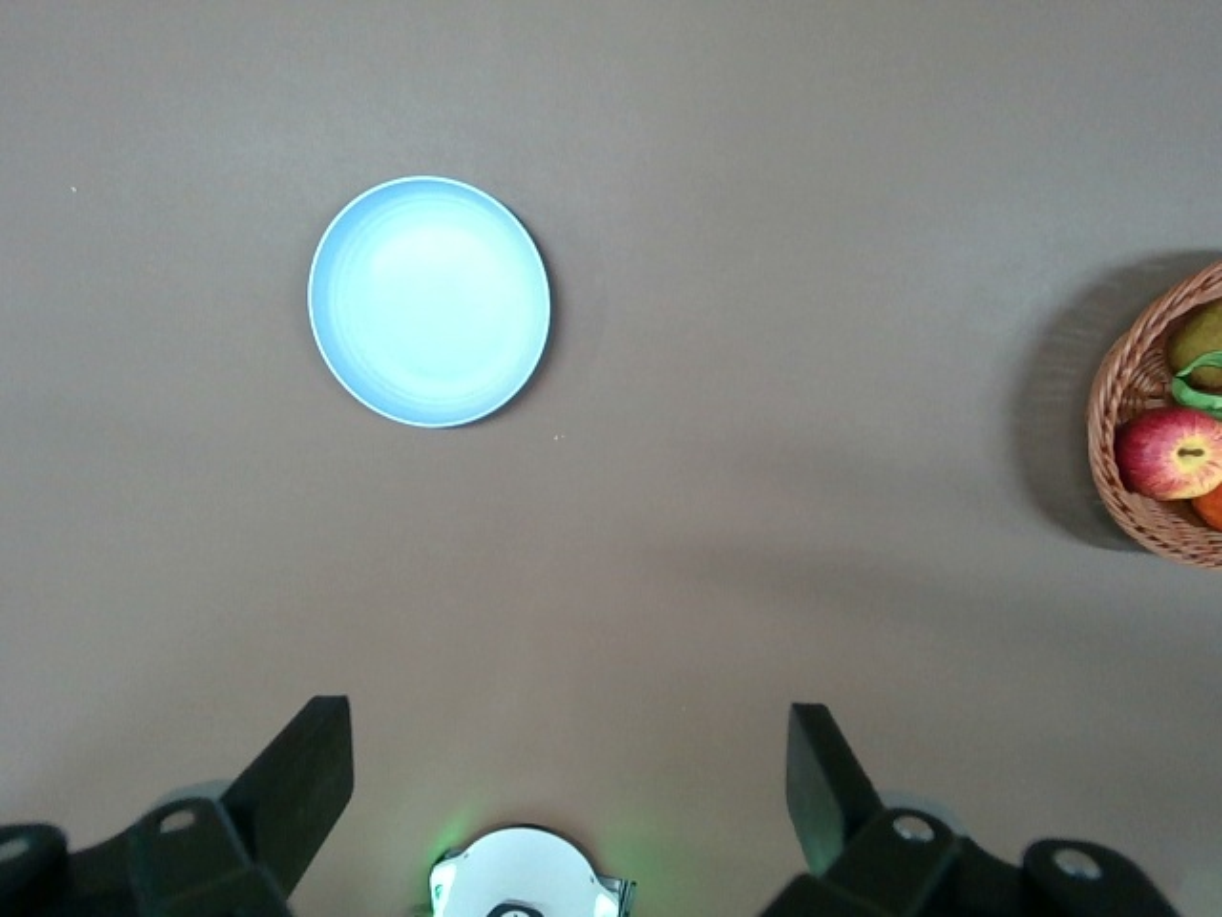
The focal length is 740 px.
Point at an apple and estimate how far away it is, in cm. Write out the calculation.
Pixel: (1169, 449)
Opposite edges: (1168, 407), (1168, 499)
Apparent span = 499 - 407 = 92 px
Real span ≈ 6.9 cm
Depth = focal length × real span / apparent span = 740 × 6.9 / 92 = 55.5 cm
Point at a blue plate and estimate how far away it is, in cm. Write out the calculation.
Pixel: (430, 304)
Opposite edges: (429, 178), (429, 426)
Apparent span = 426 - 178 = 248 px
Real span ≈ 19.9 cm
Depth = focal length × real span / apparent span = 740 × 19.9 / 248 = 59.4 cm
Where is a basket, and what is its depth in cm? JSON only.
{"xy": [1131, 386], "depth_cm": 58.9}
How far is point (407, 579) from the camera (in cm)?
67.6
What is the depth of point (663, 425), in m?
0.63
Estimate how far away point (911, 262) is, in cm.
59.6
